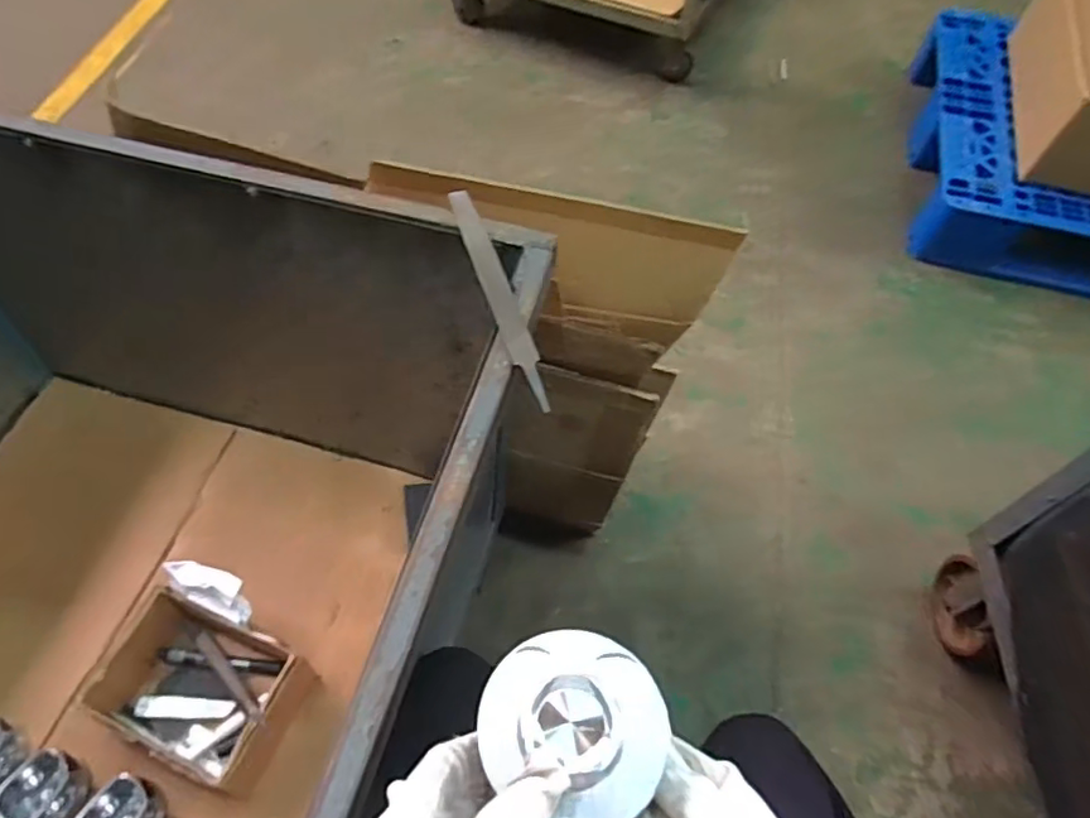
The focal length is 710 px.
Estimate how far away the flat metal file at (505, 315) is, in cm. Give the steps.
Opposite edges: (458, 190), (545, 413)
True size ≈ 19.4 cm
Size in the image = √((545 − 458)² + (413 − 190)²) = 239 px
Depth = focal length × true size ÷ size in the image = 710 × 19.4 ÷ 239 = 57.6 cm
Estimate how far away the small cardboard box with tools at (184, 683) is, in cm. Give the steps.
Opposite edges: (115, 652), (273, 750)
True size ≈ 21.5 cm
Size in the image = √((273 − 115)² + (750 − 652)²) = 186 px
Depth = focal length × true size ÷ size in the image = 710 × 21.5 ÷ 186 = 82.1 cm
